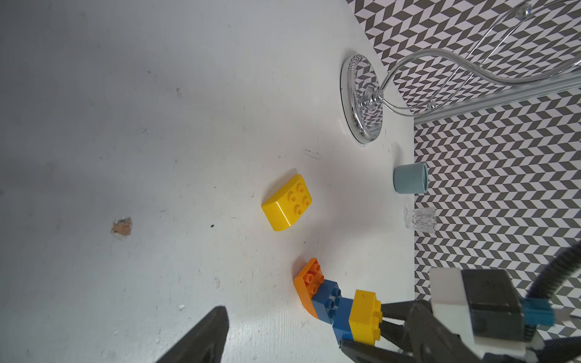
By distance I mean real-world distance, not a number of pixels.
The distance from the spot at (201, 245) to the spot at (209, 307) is 1.9 in.
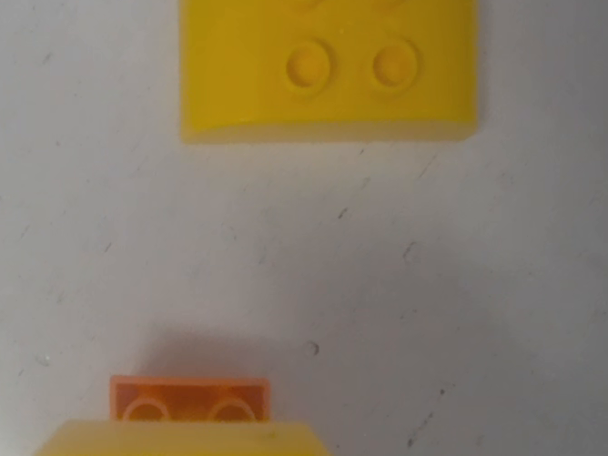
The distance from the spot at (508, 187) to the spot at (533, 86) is 0.8 in.
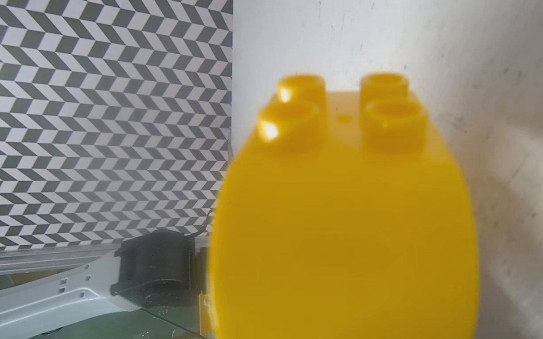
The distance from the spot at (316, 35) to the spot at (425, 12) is 3.4 in.
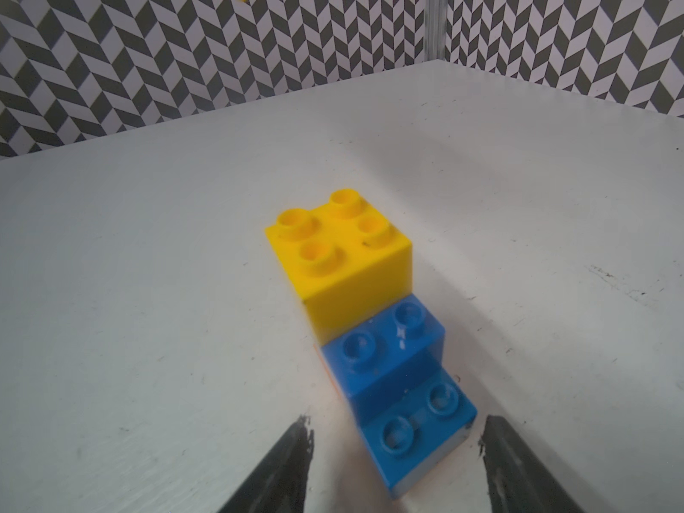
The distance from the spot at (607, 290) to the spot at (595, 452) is 3.2 in.
